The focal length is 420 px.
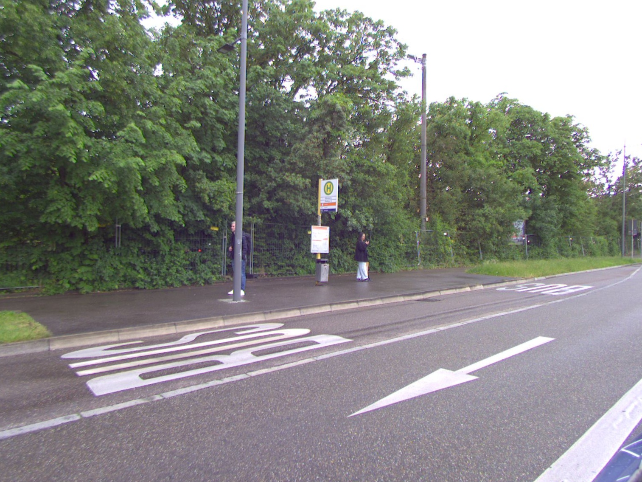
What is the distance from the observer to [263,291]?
11696 mm

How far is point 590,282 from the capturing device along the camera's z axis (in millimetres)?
17813

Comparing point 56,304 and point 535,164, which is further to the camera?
point 535,164

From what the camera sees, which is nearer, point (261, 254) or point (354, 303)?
point (354, 303)

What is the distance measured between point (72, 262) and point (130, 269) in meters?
1.52

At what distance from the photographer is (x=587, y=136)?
3742 cm

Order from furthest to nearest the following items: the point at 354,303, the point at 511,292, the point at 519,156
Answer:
the point at 519,156 → the point at 511,292 → the point at 354,303

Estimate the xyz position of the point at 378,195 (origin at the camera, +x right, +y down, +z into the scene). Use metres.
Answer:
(2.53, -1.94, 19.06)

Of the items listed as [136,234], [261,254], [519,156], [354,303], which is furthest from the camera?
[519,156]

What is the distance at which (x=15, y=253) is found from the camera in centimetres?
1014

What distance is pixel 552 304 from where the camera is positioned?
1151cm

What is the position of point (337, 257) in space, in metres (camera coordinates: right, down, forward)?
(0.68, 0.66, 17.99)

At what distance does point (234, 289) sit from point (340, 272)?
8197mm

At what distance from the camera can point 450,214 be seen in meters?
24.9

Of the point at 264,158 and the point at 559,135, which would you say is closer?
the point at 264,158

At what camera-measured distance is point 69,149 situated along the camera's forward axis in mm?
8507

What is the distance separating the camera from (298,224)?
16.8 meters

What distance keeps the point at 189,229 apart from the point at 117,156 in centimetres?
435

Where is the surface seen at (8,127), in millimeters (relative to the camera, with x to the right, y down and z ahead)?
(-7856, -2742, 10145)

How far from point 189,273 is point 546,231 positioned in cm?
2966

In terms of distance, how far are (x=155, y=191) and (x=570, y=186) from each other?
36.5m

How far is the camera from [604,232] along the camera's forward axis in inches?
1889

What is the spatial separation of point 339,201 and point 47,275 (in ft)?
32.8
